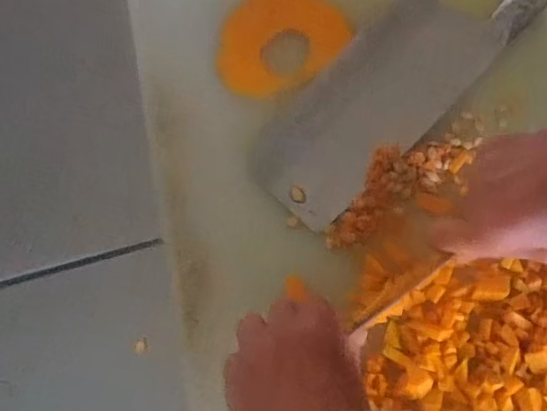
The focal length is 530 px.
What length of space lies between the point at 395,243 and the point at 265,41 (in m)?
0.19

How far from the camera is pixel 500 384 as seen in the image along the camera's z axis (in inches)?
12.71

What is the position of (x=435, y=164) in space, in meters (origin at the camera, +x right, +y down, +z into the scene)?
(0.119, -0.030, 0.376)

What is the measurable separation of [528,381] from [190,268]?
23.7 cm

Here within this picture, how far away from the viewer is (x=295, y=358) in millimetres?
261

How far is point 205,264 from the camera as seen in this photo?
1.231ft

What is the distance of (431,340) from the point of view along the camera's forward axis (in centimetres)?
33.5

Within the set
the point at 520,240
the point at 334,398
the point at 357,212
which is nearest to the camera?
the point at 334,398

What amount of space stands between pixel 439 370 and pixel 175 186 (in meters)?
0.23

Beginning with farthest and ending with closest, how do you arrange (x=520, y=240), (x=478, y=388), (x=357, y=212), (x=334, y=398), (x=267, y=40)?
(x=267, y=40) > (x=357, y=212) > (x=478, y=388) > (x=520, y=240) > (x=334, y=398)

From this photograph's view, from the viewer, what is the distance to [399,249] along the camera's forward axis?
360 mm

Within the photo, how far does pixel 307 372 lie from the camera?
0.836 feet

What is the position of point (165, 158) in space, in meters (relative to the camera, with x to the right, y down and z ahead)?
(-0.082, -0.036, 0.410)

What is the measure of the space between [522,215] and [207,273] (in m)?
0.21

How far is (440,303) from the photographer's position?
0.35m

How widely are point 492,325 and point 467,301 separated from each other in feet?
0.08

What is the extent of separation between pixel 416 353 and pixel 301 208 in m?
0.13

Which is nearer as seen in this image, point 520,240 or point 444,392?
point 520,240

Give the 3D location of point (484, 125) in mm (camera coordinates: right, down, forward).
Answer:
(160, -61, 388)

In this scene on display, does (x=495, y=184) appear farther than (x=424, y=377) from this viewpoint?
No

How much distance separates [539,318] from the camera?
0.34 meters

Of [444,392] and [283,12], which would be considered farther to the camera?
[283,12]

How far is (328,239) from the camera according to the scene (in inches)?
14.77
